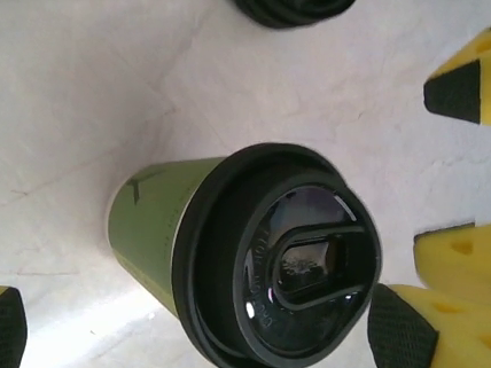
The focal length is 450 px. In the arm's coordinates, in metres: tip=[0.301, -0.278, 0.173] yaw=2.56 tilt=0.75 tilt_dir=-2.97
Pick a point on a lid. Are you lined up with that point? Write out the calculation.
Lid: at (280, 259)
Where the gripper would land if it went straight down: (17, 219)
Offset right in the image ≈ 0.058 m
Offset up in the image ≈ -0.004 m
Image right, in the arm's axes = (cos(yaw), sin(yaw)) = (cos(2.56), sin(2.56)) = (-0.836, 0.549)
Image up, in the arm's axes = (-sin(yaw), cos(yaw)) = (-0.549, -0.836)
Move = offset right * image right + offset up * image up = 0.058 * (-0.836, 0.549) + (-0.004) * (-0.549, -0.836) = (-0.046, 0.035) m
New position = tip + move = (0.301, -0.278) + (-0.046, 0.035) = (0.255, -0.243) m
Length of the move = sqrt((-0.046)^2 + 0.035^2) = 0.058 m
Lined up (within 0.02 m)? 0.058 >= 0.02, so no
